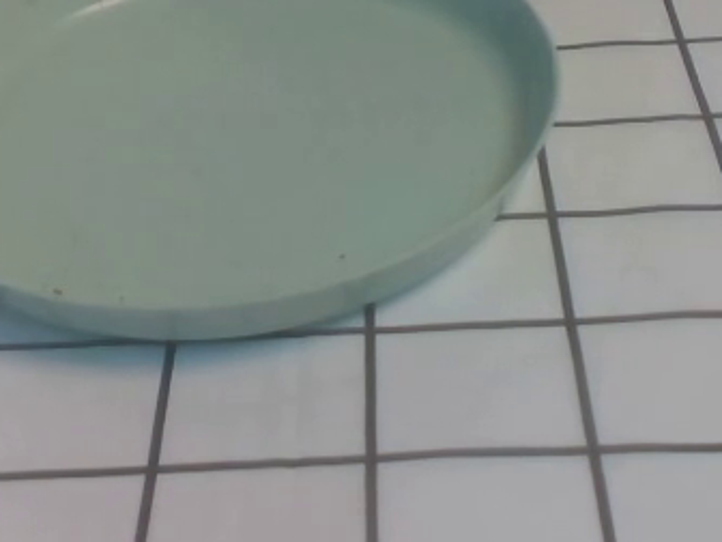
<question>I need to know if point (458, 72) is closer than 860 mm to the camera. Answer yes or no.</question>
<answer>yes</answer>
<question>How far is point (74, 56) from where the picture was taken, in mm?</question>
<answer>approximately 431 mm</answer>
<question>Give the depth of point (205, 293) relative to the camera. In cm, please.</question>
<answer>approximately 34.2 cm</answer>
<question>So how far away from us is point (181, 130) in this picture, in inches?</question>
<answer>approximately 15.7 in</answer>
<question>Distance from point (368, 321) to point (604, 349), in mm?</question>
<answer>approximately 60 mm</answer>
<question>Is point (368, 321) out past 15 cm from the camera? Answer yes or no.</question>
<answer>yes</answer>
